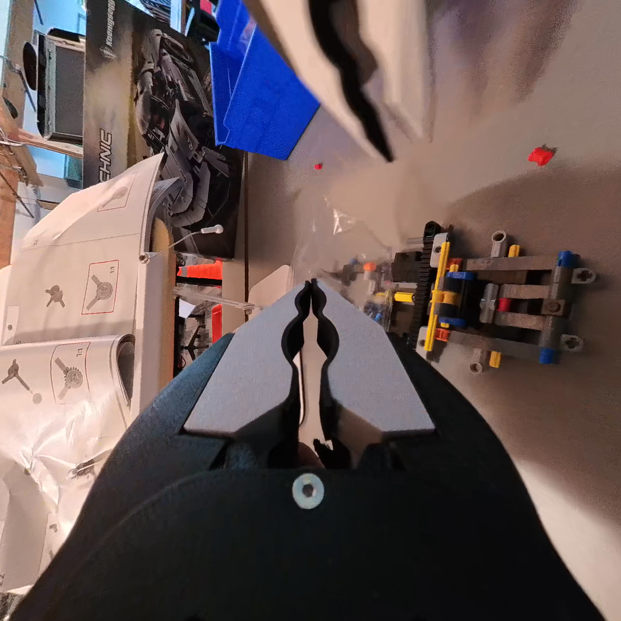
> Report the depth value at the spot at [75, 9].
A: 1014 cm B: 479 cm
B
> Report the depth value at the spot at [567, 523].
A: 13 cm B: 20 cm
A
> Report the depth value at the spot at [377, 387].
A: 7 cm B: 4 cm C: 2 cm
A
